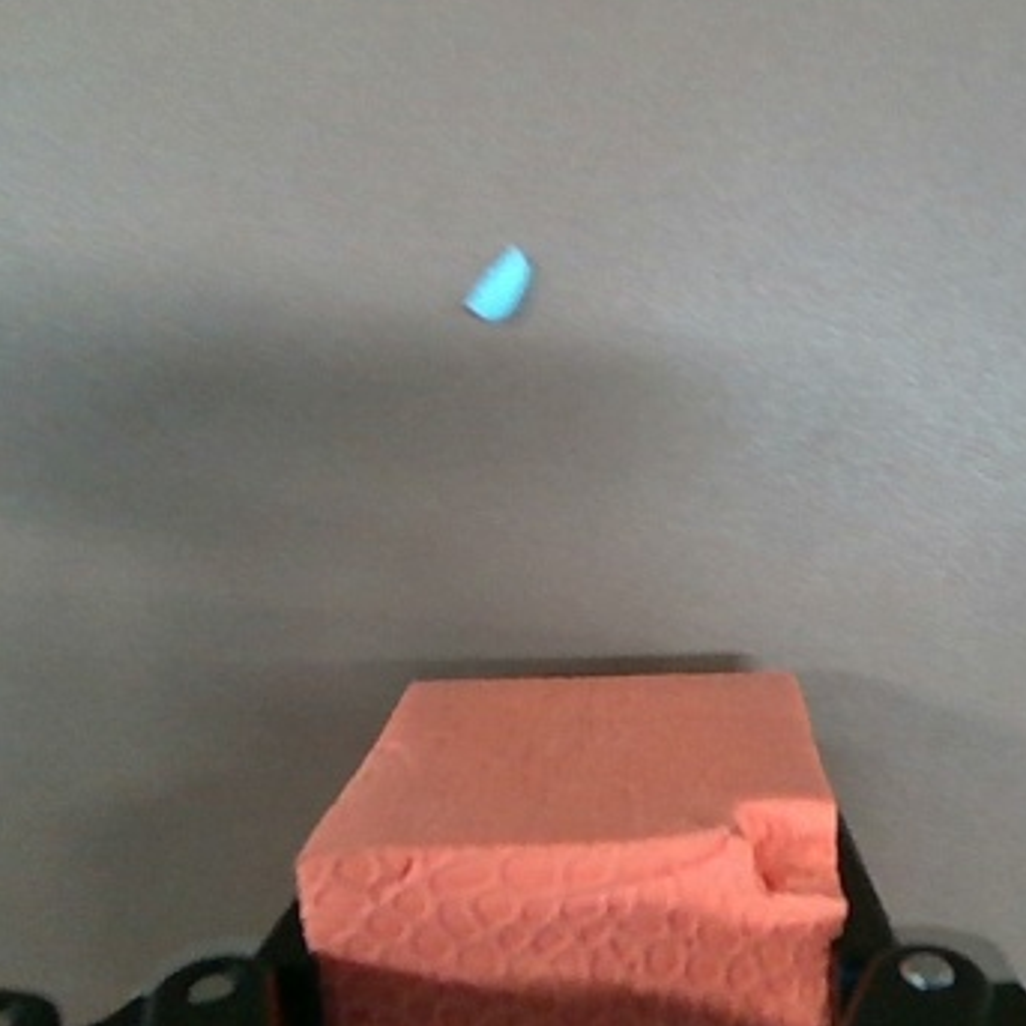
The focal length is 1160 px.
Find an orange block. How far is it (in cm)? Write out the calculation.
Location: (569, 880)
Endpoints: (303, 912), (845, 912)
Size in the image = 845 − 303 = 542 px
Actual size ≈ 5.5 cm
Distance = focal length × actual size ÷ size in the image = 1160 × 5.5 ÷ 542 = 11.8 cm
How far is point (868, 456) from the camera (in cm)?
18.8
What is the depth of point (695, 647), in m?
0.189
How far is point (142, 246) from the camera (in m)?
0.184
